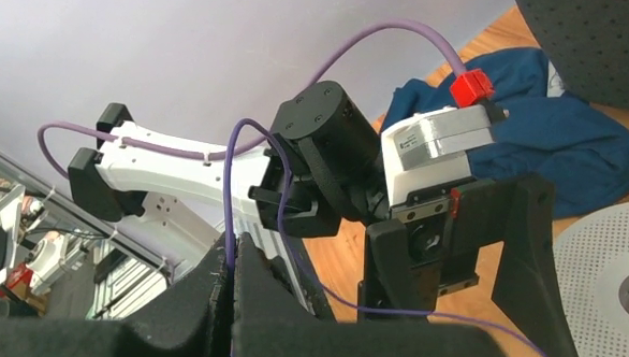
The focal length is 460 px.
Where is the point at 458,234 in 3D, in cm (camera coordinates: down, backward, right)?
(3.7, -31.7, 9.4)

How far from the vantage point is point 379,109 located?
98.3 cm

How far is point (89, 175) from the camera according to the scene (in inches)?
17.65

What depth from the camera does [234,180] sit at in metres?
0.432

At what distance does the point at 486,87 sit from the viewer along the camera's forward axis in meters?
0.285

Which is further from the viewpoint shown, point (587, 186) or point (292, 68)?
point (292, 68)

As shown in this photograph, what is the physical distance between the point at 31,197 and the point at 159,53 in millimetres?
382

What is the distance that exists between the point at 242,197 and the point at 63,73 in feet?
1.809

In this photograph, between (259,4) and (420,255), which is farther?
(259,4)

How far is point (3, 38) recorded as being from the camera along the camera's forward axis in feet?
2.329

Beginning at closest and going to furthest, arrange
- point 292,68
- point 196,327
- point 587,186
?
point 196,327
point 587,186
point 292,68

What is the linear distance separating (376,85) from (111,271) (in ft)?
2.866

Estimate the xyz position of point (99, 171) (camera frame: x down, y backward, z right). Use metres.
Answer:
(-0.007, -0.453, -0.222)

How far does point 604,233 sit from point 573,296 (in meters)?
0.073

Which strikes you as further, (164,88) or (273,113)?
(273,113)

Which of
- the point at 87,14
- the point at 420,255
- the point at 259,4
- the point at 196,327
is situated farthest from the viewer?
the point at 259,4

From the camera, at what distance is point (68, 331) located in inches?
1.21

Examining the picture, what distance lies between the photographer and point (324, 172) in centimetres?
34.7

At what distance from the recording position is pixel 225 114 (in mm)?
900

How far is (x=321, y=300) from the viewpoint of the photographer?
2.413ft

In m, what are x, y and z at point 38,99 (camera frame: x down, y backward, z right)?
(-0.144, -0.778, -0.501)

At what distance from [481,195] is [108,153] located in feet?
1.147

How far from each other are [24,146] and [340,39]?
2.092 feet
